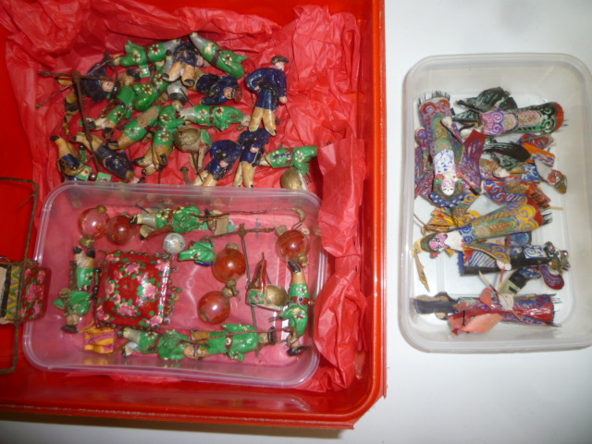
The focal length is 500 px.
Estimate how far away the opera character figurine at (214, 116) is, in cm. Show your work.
Edge pixels: (178, 117), (250, 118)
True span ≈ 5.0 cm
Span in pixels = √((250 − 178)² + (118 − 117)²) = 72 px
Depth = focal length × true span ÷ span in pixels = 500 × 5.0 ÷ 72 = 34.7 cm
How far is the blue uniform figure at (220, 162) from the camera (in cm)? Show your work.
Edge pixels: (231, 139), (207, 186)
True span ≈ 3.6 cm
Span in pixels = √((231 − 207)² + (186 − 139)²) = 53 px
Depth = focal length × true span ÷ span in pixels = 500 × 3.6 ÷ 53 = 34.0 cm
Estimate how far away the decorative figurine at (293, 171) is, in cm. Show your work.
Edge pixels: (261, 156), (316, 156)
True span ≈ 3.8 cm
Span in pixels = 316 − 261 = 55 px
Depth = focal length × true span ÷ span in pixels = 500 × 3.8 ÷ 55 = 34.5 cm
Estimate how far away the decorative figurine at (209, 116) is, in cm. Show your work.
Edge pixels: (178, 117), (250, 118)
True span ≈ 5.0 cm
Span in pixels = √((250 − 178)² + (118 − 117)²) = 72 px
Depth = focal length × true span ÷ span in pixels = 500 × 5.0 ÷ 72 = 34.7 cm
